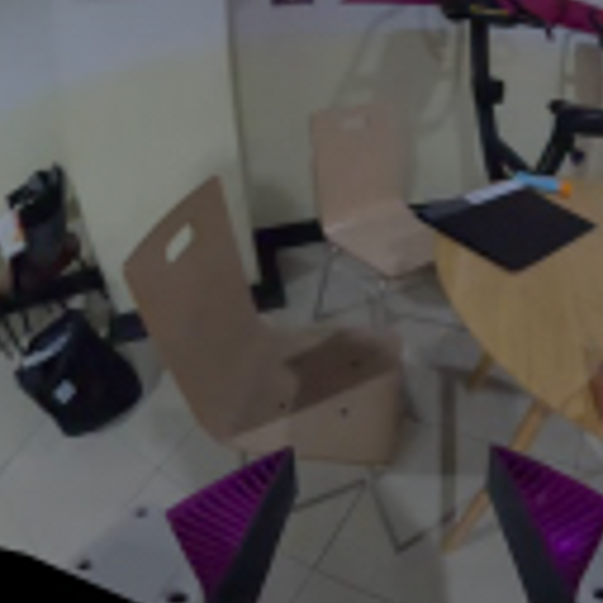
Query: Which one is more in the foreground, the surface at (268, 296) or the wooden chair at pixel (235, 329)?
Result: The wooden chair at pixel (235, 329) is closer.
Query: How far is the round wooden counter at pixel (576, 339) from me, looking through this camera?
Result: Estimated at 472 millimetres.
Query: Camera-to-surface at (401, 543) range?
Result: 997 millimetres.
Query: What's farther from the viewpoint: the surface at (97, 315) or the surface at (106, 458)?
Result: Farther: the surface at (97, 315)
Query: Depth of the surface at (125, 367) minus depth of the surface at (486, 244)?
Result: The surface at (125, 367) is 835 millimetres farther back.
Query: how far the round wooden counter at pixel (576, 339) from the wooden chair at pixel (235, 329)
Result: That's roughly 727 millimetres.
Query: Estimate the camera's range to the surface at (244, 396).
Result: Looks like 937 millimetres.
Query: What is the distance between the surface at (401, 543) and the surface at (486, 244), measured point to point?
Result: Roughly 851 millimetres in a straight line.
